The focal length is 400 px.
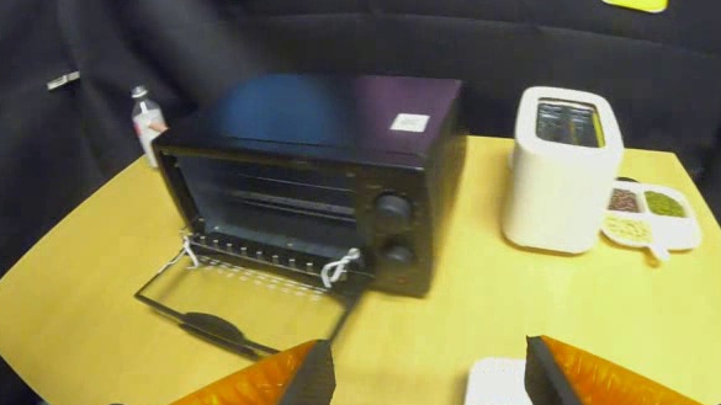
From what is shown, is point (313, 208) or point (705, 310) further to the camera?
point (313, 208)

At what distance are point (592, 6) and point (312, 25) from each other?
59.1cm

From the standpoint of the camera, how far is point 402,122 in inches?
15.20

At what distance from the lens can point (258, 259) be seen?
465mm

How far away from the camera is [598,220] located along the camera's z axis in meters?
0.41

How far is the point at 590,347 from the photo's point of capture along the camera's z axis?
0.33 m

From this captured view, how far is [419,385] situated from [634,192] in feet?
1.42

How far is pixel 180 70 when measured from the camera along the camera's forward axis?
0.92 meters

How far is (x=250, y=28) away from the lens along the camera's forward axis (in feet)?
2.75

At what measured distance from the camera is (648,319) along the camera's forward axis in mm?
333

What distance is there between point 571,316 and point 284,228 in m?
0.38

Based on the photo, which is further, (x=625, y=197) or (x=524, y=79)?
(x=524, y=79)

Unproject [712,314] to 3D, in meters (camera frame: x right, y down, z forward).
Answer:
(0.381, 0.154, 0.303)

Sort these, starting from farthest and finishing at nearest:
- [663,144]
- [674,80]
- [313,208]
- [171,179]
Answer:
[663,144]
[674,80]
[313,208]
[171,179]

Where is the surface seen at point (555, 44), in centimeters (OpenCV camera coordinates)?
(38.1, -36.5, 68.3)

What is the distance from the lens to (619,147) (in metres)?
0.36

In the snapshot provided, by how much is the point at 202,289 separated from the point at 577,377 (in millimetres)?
475
